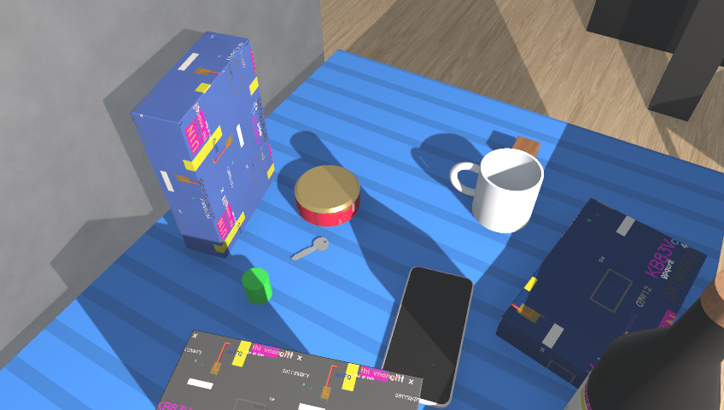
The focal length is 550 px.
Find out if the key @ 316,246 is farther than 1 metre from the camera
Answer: no
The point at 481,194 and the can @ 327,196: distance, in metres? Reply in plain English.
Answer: Estimated: 0.192 metres.
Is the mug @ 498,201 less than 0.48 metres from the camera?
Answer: no
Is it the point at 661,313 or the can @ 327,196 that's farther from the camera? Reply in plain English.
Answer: The can @ 327,196, by depth.
